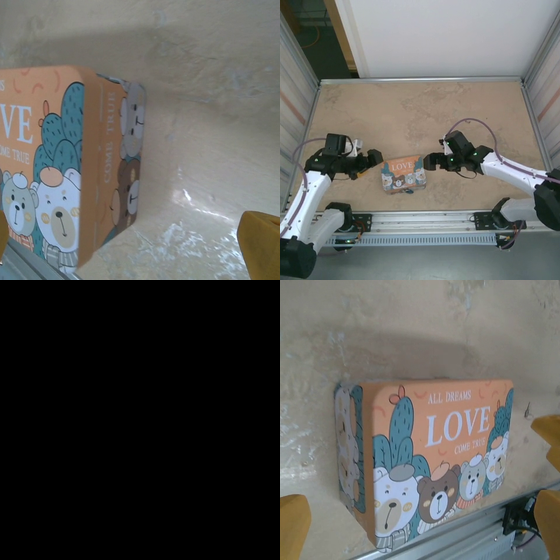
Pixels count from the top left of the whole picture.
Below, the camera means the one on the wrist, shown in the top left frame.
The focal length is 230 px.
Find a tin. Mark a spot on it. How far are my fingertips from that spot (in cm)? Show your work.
Where the fingertips would meet: at (122, 221), depth ≈ 9.4 cm
Tin: at (23, 163), depth ≈ 16.0 cm
Ahead = object depth − fingertip depth = 16.0 − 9.4 = 6.6 cm
Right of the fingertips ≈ -6.9 cm
Down from the fingertips ≈ -1.6 cm
Straight-line distance = √(ahead² + right² + down²) = √(6.6² + (-6.9)² + (-1.6)²) = 9.7 cm
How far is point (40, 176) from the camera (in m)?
0.149
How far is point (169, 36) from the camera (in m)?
0.166
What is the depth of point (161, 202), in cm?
18.2
